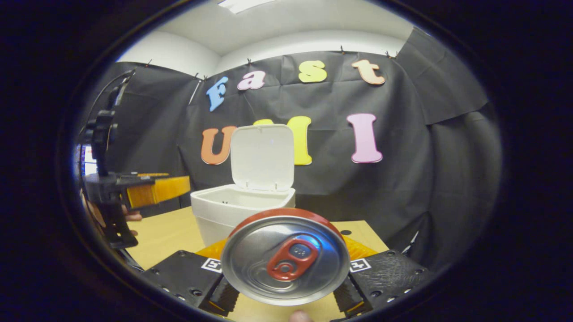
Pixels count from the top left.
Pixel (304, 140) nearer to the lens than pixel (292, 155)?
no
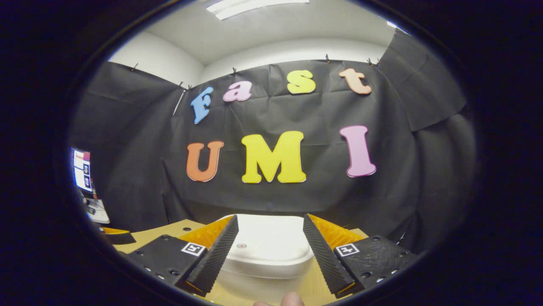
Pixel (319, 232) nearer to the lens than pixel (173, 185)?
yes
